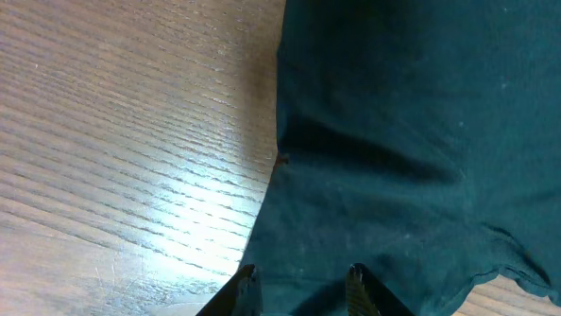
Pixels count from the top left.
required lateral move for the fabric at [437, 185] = Right.
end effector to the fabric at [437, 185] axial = 0.086 meters.
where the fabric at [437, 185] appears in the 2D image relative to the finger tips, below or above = Above.
